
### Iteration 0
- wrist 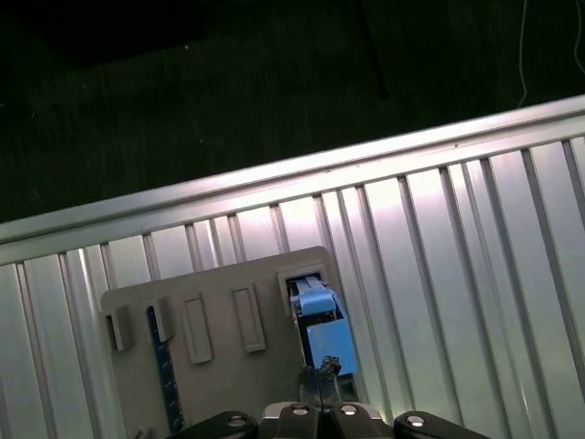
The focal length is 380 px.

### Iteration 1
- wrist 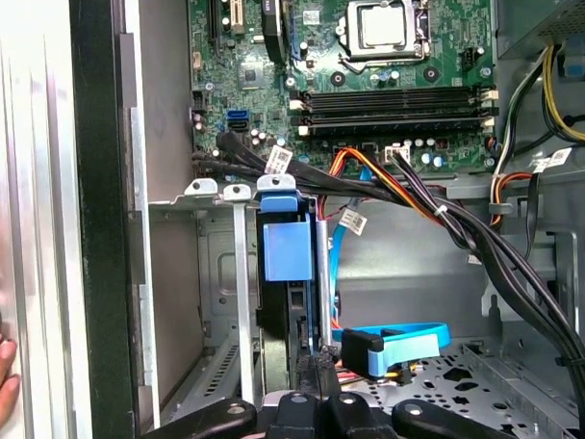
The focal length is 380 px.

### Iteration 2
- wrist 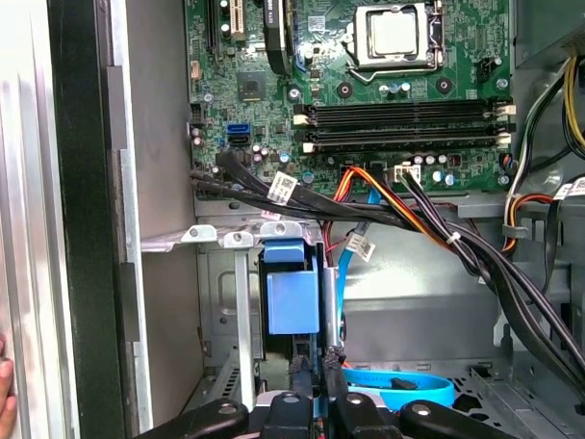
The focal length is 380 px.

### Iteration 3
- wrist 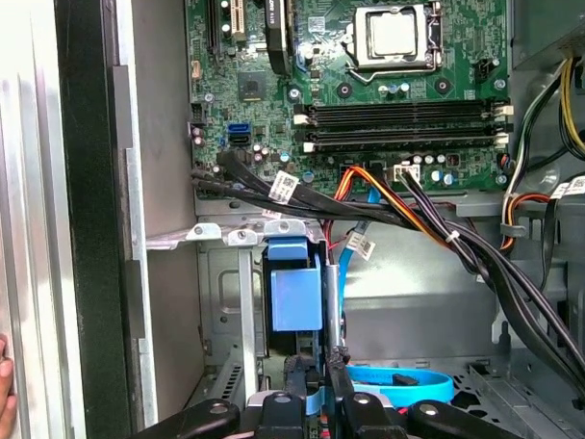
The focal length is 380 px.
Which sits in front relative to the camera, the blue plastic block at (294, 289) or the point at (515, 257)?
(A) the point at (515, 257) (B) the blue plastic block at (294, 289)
(B)
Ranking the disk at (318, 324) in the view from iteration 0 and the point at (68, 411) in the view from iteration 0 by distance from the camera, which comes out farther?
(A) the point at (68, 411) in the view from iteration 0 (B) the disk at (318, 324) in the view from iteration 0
(A)
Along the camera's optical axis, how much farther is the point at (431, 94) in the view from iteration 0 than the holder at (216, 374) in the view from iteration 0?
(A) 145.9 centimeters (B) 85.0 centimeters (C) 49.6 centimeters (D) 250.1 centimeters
(B)
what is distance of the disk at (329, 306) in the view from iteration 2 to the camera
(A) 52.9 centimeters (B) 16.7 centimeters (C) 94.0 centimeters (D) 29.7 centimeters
(B)
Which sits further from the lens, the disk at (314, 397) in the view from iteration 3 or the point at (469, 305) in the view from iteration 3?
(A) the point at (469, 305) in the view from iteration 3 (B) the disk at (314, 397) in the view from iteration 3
(A)
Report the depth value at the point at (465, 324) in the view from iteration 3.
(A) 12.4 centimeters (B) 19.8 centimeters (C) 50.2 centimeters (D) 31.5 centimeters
(D)
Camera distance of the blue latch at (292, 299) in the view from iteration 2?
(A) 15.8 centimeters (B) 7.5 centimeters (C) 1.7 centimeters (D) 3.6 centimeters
(A)
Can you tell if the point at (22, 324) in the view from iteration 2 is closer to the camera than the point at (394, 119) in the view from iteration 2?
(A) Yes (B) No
(B)
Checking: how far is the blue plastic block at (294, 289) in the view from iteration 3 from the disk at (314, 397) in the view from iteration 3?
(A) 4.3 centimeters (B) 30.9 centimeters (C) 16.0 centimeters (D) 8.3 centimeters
(A)
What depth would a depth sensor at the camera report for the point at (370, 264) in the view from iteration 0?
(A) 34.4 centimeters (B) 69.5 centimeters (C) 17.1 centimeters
(A)
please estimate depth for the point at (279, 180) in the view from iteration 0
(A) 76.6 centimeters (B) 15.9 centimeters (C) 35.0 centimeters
(C)
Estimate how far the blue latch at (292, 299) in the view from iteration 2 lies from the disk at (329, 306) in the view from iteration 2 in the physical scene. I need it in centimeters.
1.9 centimeters
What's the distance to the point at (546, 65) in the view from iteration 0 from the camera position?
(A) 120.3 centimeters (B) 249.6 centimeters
(A)
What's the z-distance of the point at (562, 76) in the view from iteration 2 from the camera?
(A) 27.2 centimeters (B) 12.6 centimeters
(A)
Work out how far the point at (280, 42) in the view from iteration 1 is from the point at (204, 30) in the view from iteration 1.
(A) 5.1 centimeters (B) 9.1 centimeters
(B)
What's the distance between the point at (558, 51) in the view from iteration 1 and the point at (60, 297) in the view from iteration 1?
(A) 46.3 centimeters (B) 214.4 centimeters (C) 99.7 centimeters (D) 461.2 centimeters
(A)
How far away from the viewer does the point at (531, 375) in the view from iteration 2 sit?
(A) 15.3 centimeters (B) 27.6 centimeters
(B)
